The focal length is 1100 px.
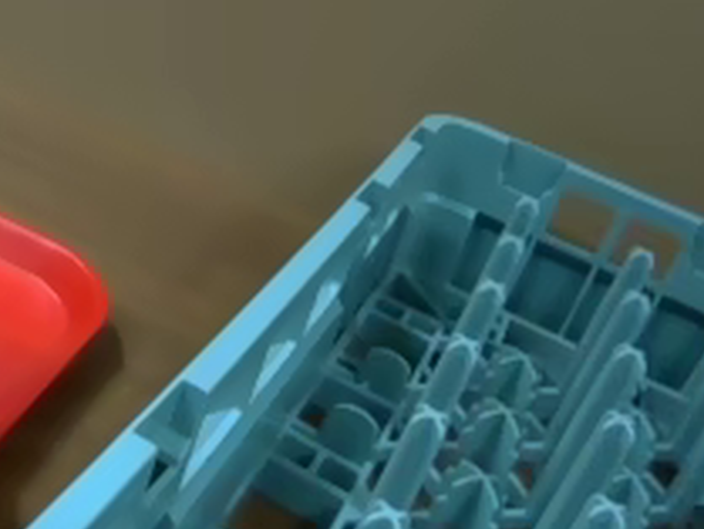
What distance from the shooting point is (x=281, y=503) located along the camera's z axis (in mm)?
409

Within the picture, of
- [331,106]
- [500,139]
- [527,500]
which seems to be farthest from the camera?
[331,106]

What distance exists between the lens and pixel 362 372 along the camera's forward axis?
48.8 centimetres

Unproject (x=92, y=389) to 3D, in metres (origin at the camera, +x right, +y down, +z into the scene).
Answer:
(-0.104, 0.050, 0.432)

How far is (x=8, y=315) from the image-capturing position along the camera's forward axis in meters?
0.45

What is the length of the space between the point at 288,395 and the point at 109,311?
12.5 cm

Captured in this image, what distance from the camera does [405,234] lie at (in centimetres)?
55.9

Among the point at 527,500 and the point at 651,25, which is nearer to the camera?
the point at 527,500

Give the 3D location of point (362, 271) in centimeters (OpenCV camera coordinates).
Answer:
(0.2, 0.2, 46.0)

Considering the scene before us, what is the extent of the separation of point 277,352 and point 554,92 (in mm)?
296

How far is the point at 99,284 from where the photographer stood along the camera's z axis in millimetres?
464

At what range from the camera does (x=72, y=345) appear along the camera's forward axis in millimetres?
428

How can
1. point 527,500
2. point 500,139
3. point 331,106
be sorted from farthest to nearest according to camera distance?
1. point 331,106
2. point 500,139
3. point 527,500

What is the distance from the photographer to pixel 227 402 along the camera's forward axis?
0.31m

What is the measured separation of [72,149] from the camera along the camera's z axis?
24.10 inches

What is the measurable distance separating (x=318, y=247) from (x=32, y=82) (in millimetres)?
346

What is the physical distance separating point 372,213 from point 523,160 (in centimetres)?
14.6

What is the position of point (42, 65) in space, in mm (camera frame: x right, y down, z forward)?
(-190, -122, 645)

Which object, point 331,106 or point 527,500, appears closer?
point 527,500

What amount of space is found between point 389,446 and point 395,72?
24.1cm

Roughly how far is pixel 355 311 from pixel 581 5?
21.1 centimetres

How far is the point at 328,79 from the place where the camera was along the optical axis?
614 mm
